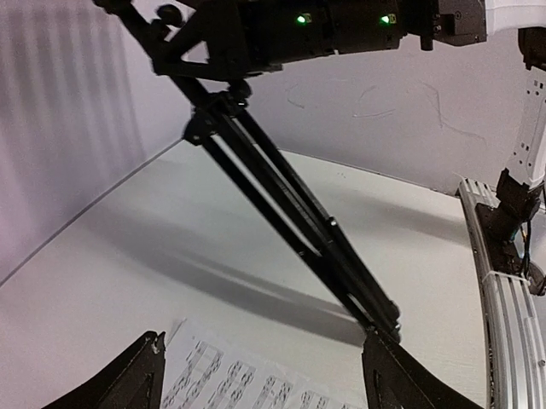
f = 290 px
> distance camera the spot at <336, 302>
Approximately 360 millimeters.
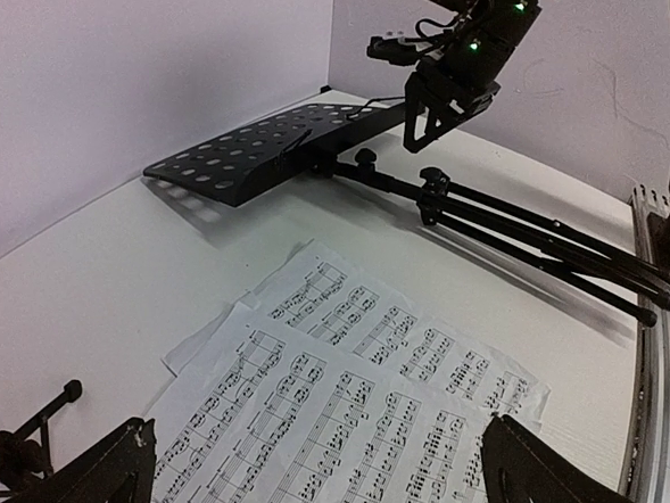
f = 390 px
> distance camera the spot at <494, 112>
Approximately 716 millimeters.
